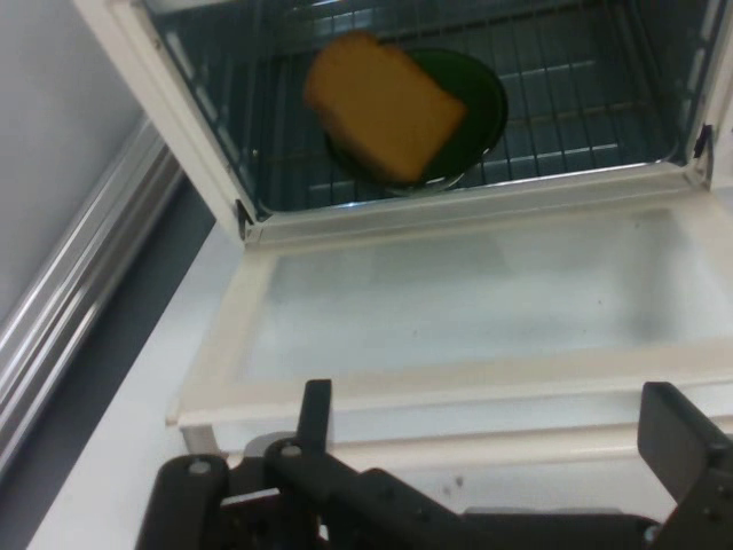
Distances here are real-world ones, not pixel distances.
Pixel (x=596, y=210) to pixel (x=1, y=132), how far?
around 60.9 cm

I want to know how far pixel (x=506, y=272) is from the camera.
around 62.3 cm

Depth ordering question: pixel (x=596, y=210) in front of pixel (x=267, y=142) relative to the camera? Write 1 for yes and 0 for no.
1

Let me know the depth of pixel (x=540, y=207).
around 59.3 cm

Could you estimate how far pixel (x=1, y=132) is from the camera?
around 74.3 cm

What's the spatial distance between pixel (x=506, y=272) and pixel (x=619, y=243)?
around 10.0 cm

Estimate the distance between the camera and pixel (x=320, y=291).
around 65.1 cm

